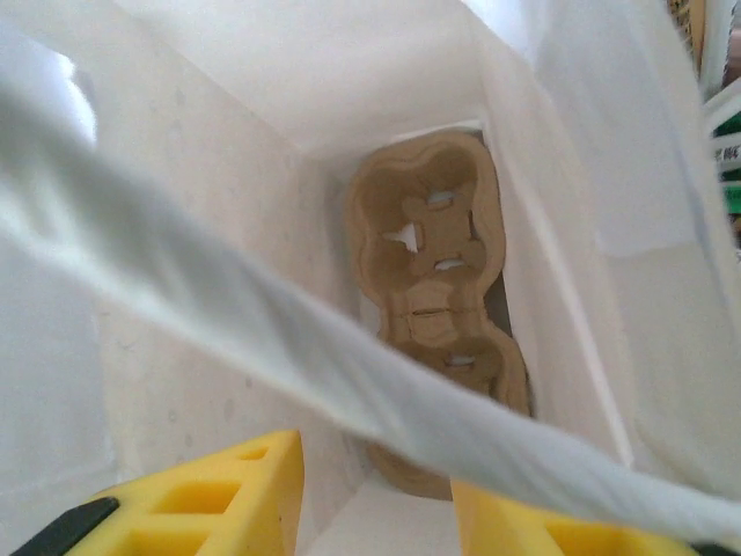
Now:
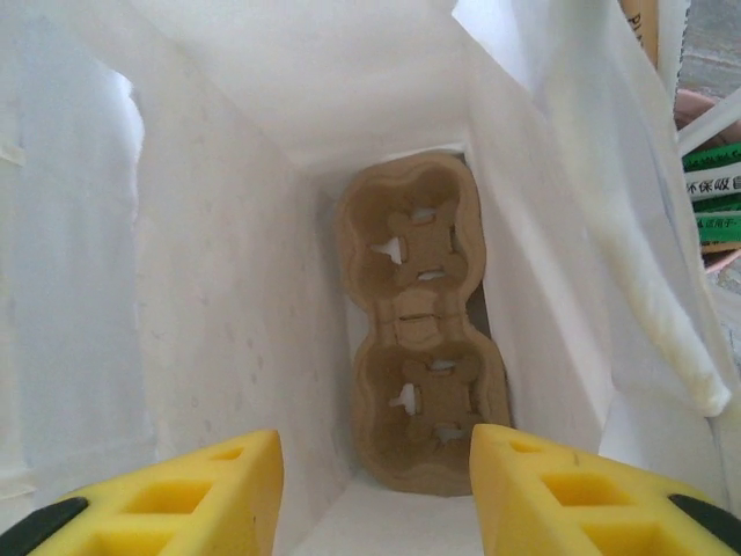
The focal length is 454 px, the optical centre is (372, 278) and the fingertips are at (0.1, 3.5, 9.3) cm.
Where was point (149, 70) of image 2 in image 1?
[105, 49]
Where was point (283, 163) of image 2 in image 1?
[283, 148]
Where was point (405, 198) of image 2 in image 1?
[419, 181]
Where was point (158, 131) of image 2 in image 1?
[120, 118]
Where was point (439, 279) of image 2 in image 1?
[457, 269]
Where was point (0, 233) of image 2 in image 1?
out of view
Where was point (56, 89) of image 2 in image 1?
out of view
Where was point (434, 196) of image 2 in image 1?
[451, 178]
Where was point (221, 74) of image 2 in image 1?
[198, 52]
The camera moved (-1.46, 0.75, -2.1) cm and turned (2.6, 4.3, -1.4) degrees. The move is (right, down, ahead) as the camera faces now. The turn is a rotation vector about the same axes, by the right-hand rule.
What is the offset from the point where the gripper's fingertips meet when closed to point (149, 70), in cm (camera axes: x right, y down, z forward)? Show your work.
Match in image 1: (105, 49)
Lens distortion: small
Without the rotation = (105, 49) rotated by (-2.6, -4.3, 1.4) degrees = (69, 57)
Parallax in x = 69 - 149 = -80 px
Pixels from centre = 69 - 372 = -303 px
Depth = (focal length × move right - pixels from centre × move ahead) / parallax = (454 × (-1.46) - (-303) × (-2.1)) / (-80) = (-662.84 - 636.3) / (-80) = -1299.14 / (-80) = 16.2 cm
Right of the camera = (x - centre x) × depth / focal length = (149 - 372) × 16.2 / 454 = -8.0 cm
Down from the camera = (y - centre y) × depth / focal length = (70 - 278) × 16.2 / 454 = -7.4 cm
From the fingertips = (right, down, depth) - fingertips = (-8.0, -7.4, 16.2) - (0.1, 3.5, 9.3) = (-8.1, -10.9, 6.9) cm
Between the fingers? no
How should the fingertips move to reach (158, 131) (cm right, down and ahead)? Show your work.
Match in image 1: (120, 118)
Lens distortion: small
Without the rotation = (120, 118) rotated by (-2.6, -4.3, 1.4) degrees = (82, 127)
Parallax in x = 82 - 158 = -76 px
Pixels from centre = 82 - 372 = -290 px
Depth = (focal length × move right - pixels from centre × move ahead) / parallax = (454 × (-1.46) - (-290) × (-2.1)) / (-76) = (-662.84 - 609) / (-76) = -1271.84 / (-76) = 16.7 cm
Right of the camera ≈ -8.0 cm
Down from the camera ≈ -5.5 cm
From the fingertips = (right, down, depth) - fingertips = (-8.0, -5.5, 16.7) - (0.1, 3.5, 9.3) = (-8.1, -9.0, 7.4) cm
Between the fingers? no
